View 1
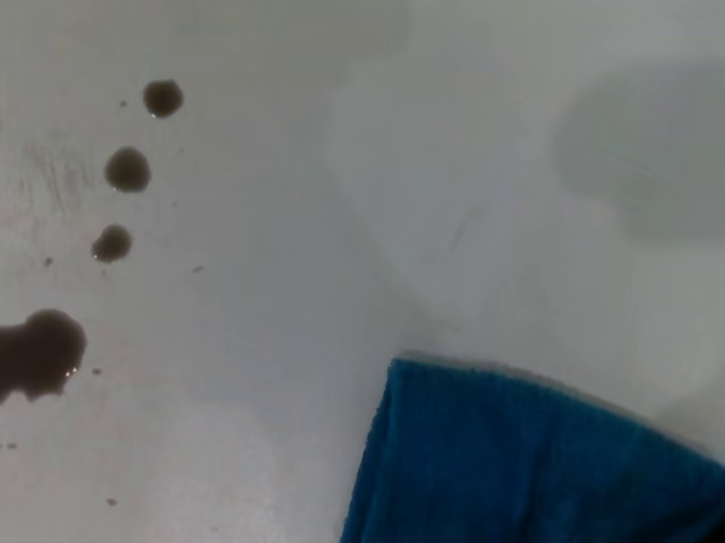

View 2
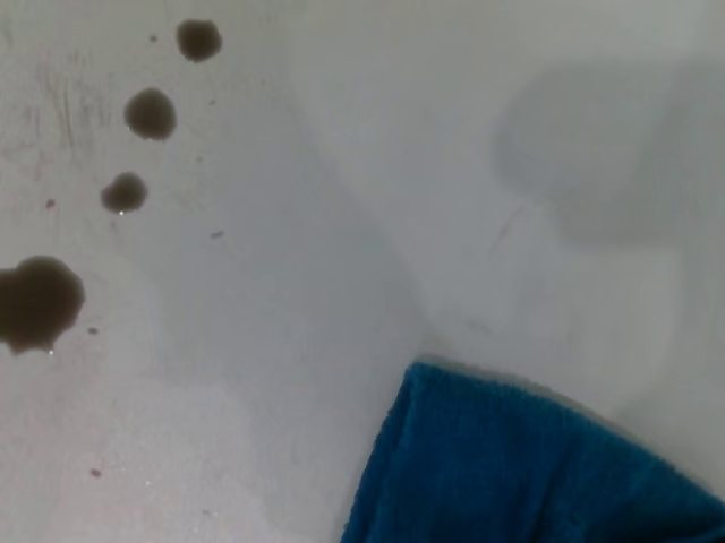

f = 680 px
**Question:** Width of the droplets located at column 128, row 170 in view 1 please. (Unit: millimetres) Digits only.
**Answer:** 15

